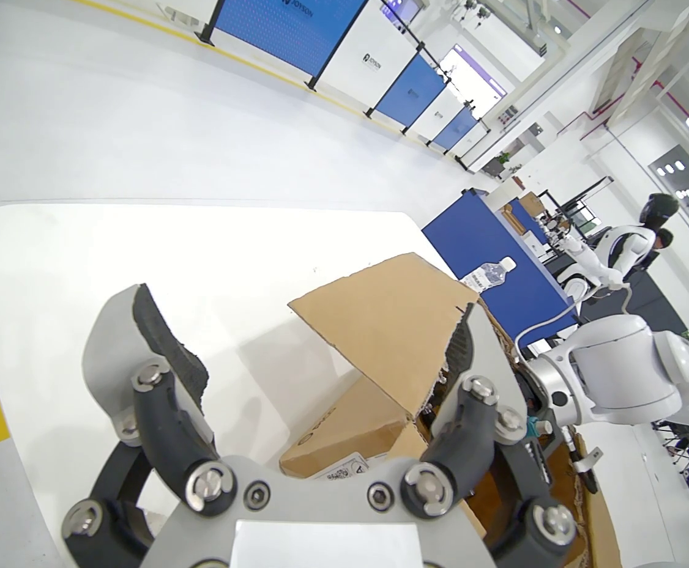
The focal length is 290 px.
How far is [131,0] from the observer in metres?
1.775

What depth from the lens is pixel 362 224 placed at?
2.328ft

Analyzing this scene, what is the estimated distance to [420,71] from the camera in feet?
13.881

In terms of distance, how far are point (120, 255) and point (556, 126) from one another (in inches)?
324.94

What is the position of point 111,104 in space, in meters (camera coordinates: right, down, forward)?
(-1.082, -0.840, 1.231)

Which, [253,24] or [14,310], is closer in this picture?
[14,310]

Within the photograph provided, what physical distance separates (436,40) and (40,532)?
24.145ft

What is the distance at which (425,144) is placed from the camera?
606.7 cm

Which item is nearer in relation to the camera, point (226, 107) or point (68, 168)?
point (68, 168)

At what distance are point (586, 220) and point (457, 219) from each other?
580.8cm

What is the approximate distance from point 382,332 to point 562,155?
7847 millimetres

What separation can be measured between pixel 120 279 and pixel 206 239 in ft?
0.401

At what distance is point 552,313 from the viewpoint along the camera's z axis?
1092mm

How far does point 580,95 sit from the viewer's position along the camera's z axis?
594.1 centimetres

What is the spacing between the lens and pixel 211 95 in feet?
6.190

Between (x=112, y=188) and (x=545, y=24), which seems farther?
(x=545, y=24)

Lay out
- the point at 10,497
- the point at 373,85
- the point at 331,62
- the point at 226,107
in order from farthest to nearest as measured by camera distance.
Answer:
the point at 373,85
the point at 331,62
the point at 226,107
the point at 10,497

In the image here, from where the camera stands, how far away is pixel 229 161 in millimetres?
1602

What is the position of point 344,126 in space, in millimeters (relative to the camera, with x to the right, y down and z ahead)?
(-3, -1834, 3433)

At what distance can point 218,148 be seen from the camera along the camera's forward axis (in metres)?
1.608

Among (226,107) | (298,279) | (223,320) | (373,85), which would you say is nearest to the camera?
(223,320)

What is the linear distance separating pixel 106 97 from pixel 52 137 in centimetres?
43.7

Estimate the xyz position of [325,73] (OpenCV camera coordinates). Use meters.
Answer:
(-0.209, -2.399, 3.320)
